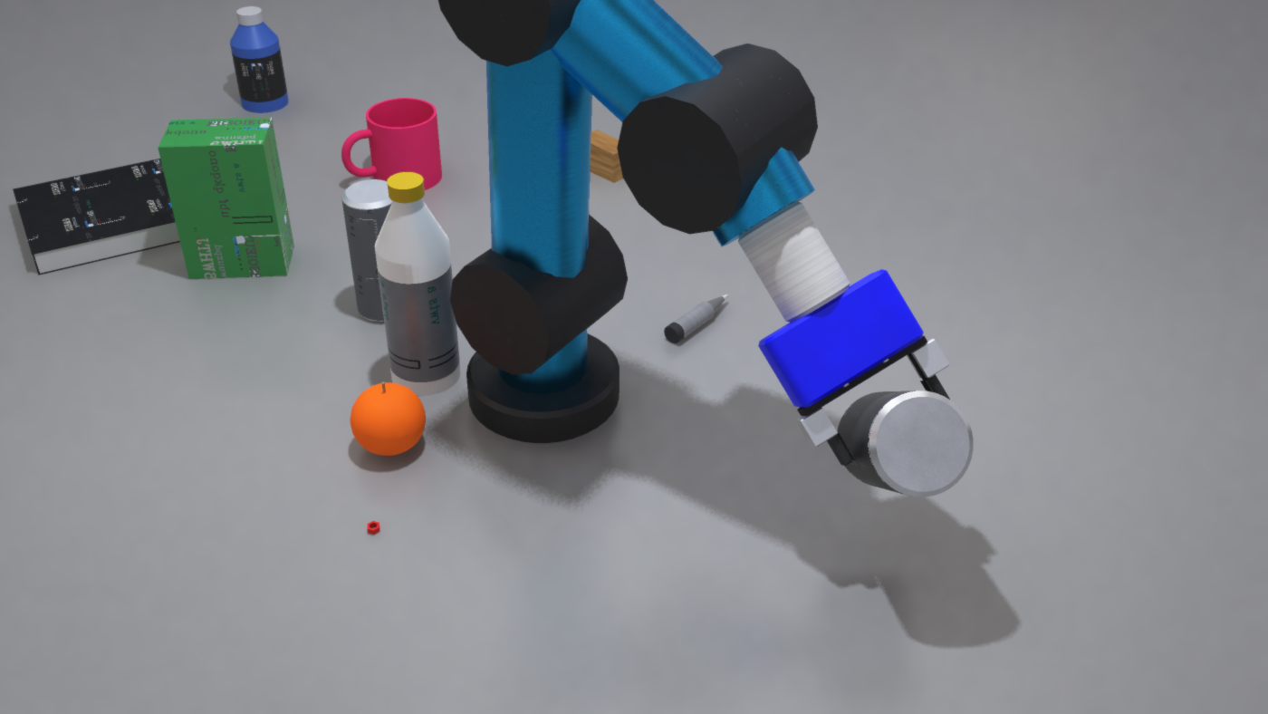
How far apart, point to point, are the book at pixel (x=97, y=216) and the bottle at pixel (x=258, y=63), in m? About 0.33m.
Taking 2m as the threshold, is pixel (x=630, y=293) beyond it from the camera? No.
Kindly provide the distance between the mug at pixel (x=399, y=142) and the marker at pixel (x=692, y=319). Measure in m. About 0.42m.
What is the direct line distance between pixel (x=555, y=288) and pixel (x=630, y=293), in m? About 0.27m.
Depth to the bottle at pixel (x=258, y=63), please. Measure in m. About 1.56m.
